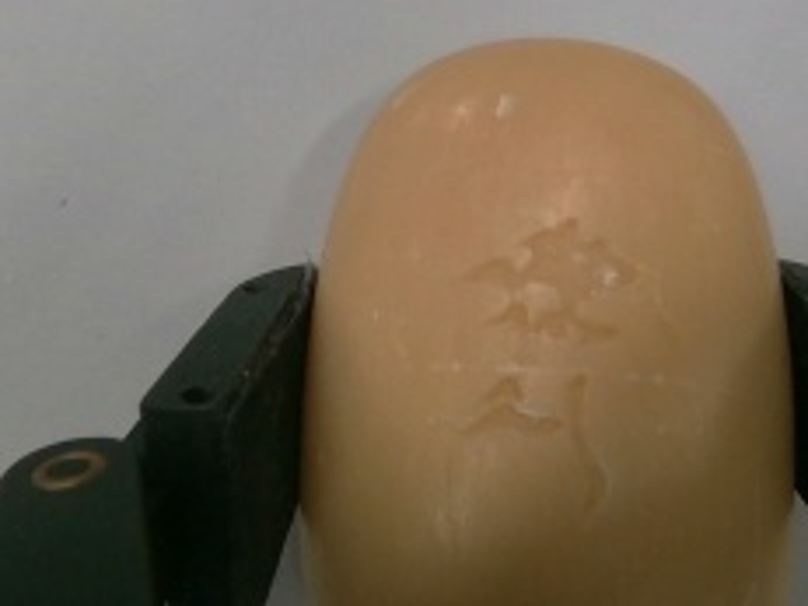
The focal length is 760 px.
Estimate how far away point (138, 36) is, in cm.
12.5
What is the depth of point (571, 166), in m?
0.079
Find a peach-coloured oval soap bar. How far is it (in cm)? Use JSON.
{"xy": [547, 415], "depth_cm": 7.1}
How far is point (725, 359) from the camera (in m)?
0.077
